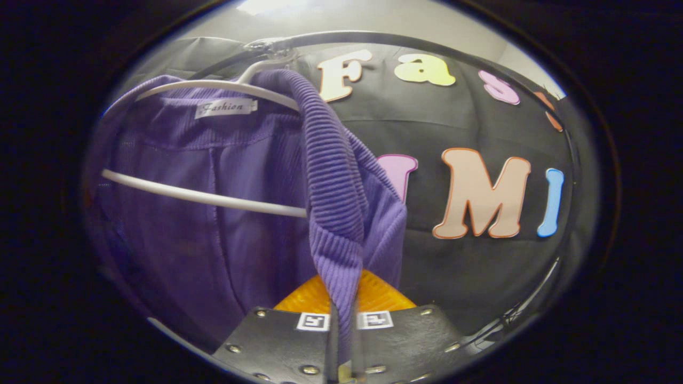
1. Work out how far point (412, 273) is from the camera's viewpoint. (in inches)
19.5
2. Report the point-to-point distance between point (379, 98) and point (225, 148). (in inches)
23.0
3. How far back from the lens is point (225, 148), in inches?
3.8
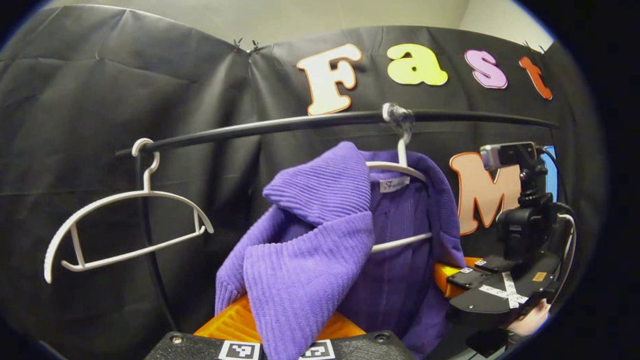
4. Work out how far point (241, 227) is from the camera's viewpoint. (in inches)
28.1
5. Report the point-to-point distance between point (241, 227) and point (189, 48). (in inches)
31.4
6. How far back from the lens is point (123, 242), in inches?
13.2
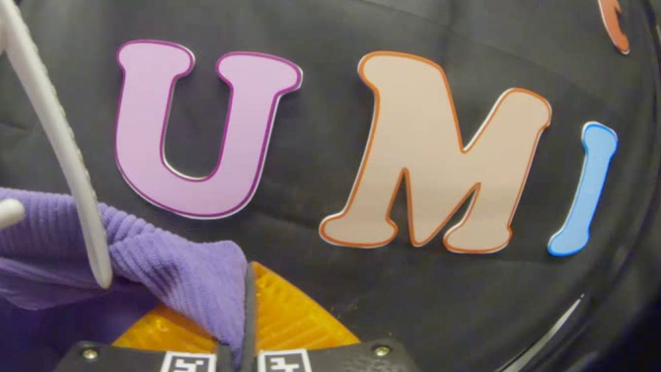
7. Work out how far point (405, 72) is from the camera's viewpoint. (in inches)
15.1
8. Report the point-to-point distance between point (405, 72) and point (369, 316). (in inches)
16.9
9. How far back from the lens is point (30, 131), in inches?
14.8
